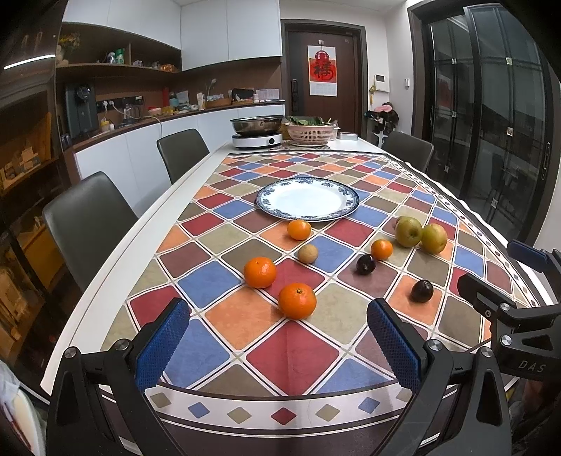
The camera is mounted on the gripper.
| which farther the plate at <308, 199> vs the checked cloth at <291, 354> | The plate |
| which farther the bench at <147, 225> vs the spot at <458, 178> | The spot at <458, 178> |
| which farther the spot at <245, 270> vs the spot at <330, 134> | The spot at <330, 134> |
